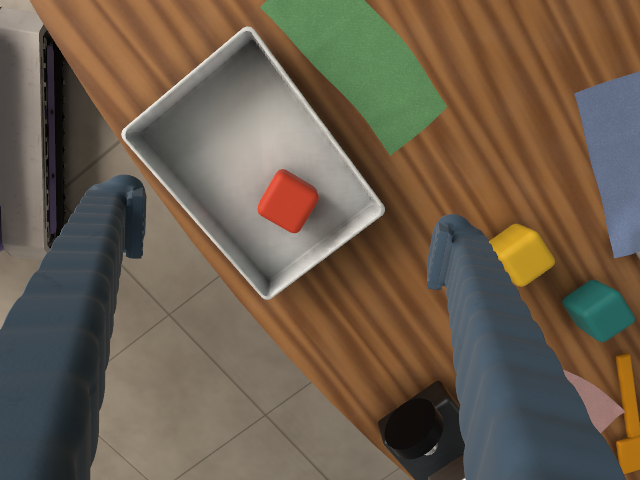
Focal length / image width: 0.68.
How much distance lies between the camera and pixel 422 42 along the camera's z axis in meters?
0.456

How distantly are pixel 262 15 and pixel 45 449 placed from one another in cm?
45.2

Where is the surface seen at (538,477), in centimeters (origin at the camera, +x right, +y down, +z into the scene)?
(3.8, 4.2, 7.7)

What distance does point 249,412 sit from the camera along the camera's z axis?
1.401 meters

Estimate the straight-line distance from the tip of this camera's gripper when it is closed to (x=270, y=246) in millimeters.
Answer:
199

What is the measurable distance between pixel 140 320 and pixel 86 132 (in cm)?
54.7

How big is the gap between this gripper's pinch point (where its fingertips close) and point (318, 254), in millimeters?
170

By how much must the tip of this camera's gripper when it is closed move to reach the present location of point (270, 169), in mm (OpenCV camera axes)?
(-35, -69, 173)

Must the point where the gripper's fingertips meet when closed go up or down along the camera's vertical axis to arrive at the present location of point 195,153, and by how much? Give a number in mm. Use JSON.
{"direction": "up", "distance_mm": 84}

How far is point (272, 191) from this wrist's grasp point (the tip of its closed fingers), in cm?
13.9

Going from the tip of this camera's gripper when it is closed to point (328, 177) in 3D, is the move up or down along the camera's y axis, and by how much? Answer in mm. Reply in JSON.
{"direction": "up", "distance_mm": 61}

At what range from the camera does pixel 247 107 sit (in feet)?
1.502

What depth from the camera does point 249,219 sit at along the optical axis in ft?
1.601

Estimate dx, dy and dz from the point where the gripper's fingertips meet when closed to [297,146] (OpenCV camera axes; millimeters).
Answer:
(-5, -93, 169)

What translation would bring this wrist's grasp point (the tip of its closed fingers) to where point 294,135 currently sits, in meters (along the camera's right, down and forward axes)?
(-0.008, -0.104, 0.166)

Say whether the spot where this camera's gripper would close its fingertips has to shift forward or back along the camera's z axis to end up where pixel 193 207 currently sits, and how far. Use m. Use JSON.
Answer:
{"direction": "forward", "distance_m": 0.148}

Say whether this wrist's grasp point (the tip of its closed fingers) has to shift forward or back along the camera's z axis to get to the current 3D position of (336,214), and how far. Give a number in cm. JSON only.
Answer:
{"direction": "forward", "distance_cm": 19.0}

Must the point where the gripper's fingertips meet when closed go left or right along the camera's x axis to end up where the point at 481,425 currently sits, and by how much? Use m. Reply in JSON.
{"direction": "right", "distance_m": 0.058}

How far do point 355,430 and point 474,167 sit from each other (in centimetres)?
118.6

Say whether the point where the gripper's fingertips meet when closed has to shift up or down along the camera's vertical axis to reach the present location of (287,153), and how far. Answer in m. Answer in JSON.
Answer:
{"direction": "up", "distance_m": 0.085}
